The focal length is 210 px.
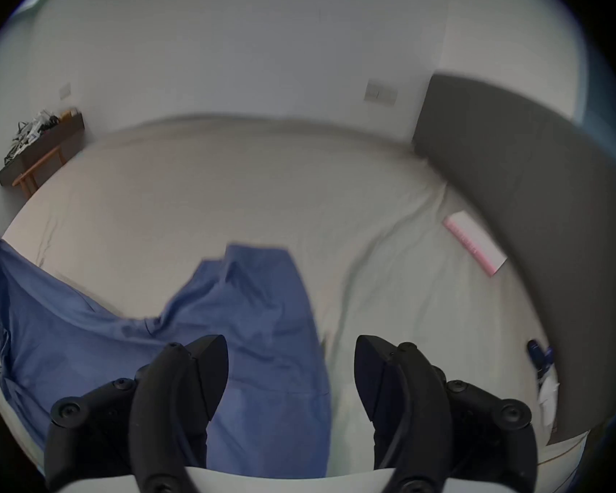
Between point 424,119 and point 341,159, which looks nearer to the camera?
point 341,159

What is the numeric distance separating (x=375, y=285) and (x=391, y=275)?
0.042 meters

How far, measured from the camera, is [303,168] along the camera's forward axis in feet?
1.835

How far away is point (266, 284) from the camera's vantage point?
0.284 meters

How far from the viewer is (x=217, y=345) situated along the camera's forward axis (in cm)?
9.1

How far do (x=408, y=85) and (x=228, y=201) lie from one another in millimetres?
1129

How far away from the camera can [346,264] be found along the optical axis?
0.340m

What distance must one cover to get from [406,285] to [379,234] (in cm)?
12.3

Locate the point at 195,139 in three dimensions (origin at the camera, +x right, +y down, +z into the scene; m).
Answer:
(-0.432, -0.424, 0.651)

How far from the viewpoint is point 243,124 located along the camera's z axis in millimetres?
810

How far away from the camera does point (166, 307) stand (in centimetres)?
22.8

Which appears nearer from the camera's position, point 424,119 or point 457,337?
point 457,337

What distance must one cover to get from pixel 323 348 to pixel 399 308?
5.55 inches

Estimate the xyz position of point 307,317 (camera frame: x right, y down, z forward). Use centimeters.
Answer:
(0.0, 9.4, 26.2)

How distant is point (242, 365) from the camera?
20.7 cm

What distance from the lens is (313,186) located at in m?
0.497

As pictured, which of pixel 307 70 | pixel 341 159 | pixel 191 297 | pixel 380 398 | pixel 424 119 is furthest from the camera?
pixel 424 119

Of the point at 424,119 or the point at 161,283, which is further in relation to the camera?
the point at 424,119

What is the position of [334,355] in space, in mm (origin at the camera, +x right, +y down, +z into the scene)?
(36, 137, 236)

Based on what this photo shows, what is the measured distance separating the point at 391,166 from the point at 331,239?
1.688 feet

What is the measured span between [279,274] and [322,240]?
11.0 cm

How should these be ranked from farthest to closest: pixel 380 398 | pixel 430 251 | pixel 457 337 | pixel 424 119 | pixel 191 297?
pixel 424 119 → pixel 430 251 → pixel 457 337 → pixel 191 297 → pixel 380 398

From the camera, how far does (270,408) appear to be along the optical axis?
17.9cm
